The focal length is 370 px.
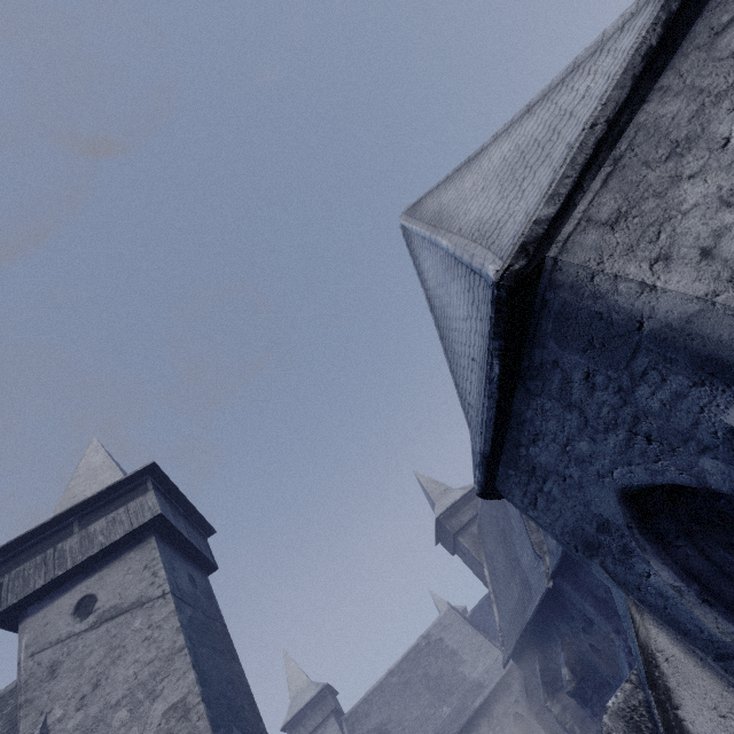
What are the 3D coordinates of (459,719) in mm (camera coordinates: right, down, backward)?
(6395, 24429, -25422)

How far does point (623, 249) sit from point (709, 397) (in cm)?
98

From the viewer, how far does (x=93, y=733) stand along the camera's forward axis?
6.71 meters

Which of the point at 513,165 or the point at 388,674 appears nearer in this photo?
the point at 513,165

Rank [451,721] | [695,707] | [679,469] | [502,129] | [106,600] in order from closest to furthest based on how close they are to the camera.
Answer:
[679,469] < [695,707] < [502,129] < [106,600] < [451,721]

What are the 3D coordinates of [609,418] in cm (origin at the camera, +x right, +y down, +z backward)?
(175, 37, -265)

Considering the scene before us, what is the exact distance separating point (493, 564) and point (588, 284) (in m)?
23.9

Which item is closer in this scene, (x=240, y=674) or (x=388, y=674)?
(x=240, y=674)

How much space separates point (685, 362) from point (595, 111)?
1.69 metres

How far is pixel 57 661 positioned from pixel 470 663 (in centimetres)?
3056

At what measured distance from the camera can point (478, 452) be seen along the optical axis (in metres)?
4.07

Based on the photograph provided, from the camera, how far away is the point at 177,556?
10070mm

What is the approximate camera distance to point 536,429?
3.28m

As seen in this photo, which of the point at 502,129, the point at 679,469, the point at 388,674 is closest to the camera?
the point at 679,469

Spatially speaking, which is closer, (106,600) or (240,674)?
(106,600)

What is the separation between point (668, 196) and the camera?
2.15 metres

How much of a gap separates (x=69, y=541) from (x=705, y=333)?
1254cm

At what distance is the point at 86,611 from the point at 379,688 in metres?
31.4

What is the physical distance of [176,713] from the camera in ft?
22.1

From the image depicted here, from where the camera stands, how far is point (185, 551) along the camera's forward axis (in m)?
10.7

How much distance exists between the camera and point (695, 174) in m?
2.10

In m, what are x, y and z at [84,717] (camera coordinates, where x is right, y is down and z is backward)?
(-5.31, 6.58, -6.89)

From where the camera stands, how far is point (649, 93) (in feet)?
7.79
